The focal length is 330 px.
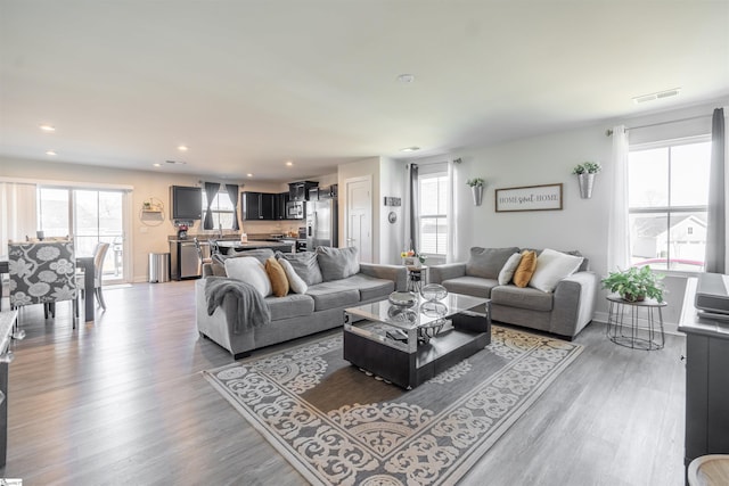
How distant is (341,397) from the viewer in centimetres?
230

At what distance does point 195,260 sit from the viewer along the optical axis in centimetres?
771

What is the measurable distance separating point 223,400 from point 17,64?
3010mm

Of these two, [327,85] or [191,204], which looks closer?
[327,85]

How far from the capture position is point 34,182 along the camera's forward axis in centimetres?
613

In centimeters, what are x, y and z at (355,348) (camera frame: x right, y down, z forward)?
(-7, 89, 276)

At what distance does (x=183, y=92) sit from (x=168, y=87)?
0.50ft

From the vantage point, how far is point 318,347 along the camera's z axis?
324cm

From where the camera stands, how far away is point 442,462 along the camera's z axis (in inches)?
65.6

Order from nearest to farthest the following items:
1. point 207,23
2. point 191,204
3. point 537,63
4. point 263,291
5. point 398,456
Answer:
point 398,456, point 207,23, point 537,63, point 263,291, point 191,204

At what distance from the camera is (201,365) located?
2834 mm

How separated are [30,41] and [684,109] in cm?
600

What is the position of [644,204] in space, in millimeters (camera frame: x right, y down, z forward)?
(3431, -475, 4043)

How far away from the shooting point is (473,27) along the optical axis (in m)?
2.14

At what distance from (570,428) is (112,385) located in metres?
3.17

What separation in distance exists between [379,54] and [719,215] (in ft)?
12.6

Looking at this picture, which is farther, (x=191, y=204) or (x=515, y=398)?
(x=191, y=204)

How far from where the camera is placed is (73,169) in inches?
257

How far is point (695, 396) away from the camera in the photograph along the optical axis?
138cm

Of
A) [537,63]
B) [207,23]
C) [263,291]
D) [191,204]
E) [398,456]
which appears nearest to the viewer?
[398,456]

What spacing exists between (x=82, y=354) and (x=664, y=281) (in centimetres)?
624

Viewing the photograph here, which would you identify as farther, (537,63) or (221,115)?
(221,115)

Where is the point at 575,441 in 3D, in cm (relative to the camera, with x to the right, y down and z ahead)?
(118, 111, 185)
